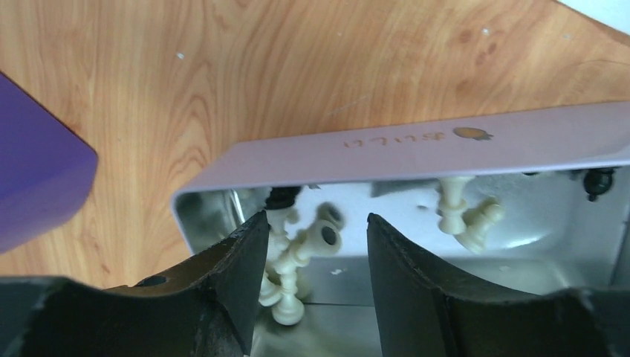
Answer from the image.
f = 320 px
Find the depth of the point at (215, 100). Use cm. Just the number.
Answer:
16.1
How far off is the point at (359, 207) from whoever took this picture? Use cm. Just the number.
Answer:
17.0
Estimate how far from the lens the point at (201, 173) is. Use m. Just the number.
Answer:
0.137
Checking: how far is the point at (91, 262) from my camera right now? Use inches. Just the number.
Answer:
9.7
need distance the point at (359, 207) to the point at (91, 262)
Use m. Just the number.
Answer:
0.219
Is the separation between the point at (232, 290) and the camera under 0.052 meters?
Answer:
No
